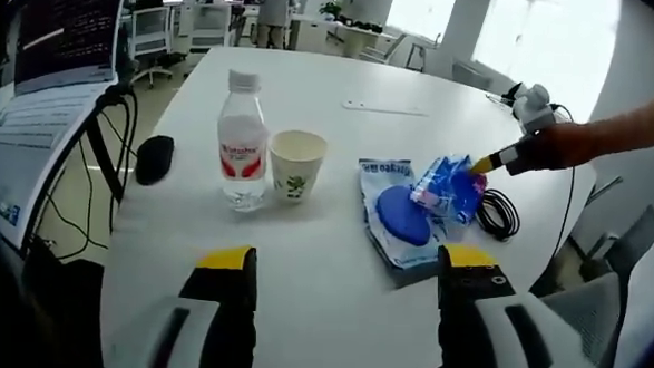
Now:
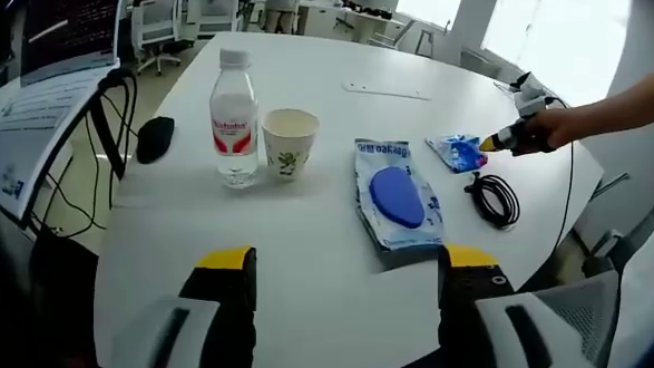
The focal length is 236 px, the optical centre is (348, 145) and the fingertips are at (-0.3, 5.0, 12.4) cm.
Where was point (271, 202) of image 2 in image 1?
[278, 225]
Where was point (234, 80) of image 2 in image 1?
[243, 103]
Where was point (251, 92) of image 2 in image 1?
[260, 115]
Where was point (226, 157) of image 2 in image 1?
[234, 182]
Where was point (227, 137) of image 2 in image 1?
[236, 162]
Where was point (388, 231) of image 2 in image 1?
[398, 250]
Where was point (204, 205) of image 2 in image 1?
[208, 228]
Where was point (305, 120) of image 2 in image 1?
[315, 144]
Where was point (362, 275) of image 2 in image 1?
[372, 295]
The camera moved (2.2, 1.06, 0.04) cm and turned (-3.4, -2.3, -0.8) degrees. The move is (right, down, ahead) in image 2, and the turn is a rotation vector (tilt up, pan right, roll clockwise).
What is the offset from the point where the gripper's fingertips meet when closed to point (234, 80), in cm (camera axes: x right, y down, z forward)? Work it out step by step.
Same point in image 1: (243, 103)
Lens distortion: too large to triangulate
Depth ≈ 20.5 cm
Right of the camera ≈ -11.1 cm
Down from the camera ≈ -6.3 cm
From the fingertips = (right, down, depth) - fingertips = (-11.1, -6.3, 20.5) - (-0.3, 5.0, 12.4) = (-10.8, -11.3, 8.1) cm
If I closed now, would that point be between the fingertips? no
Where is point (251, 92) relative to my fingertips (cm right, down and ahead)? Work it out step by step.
Same point in image 1: (260, 115)
Lens distortion: too large to triangulate
Depth ≈ 22.1 cm
Right of the camera ≈ -9.9 cm
Down from the camera ≈ -5.5 cm
From the fingertips = (right, down, depth) - fingertips = (-9.9, -5.5, 22.1) - (-0.3, 5.0, 12.4) = (-9.6, -10.5, 9.7) cm
If I closed now, would that point be between the fingertips? no
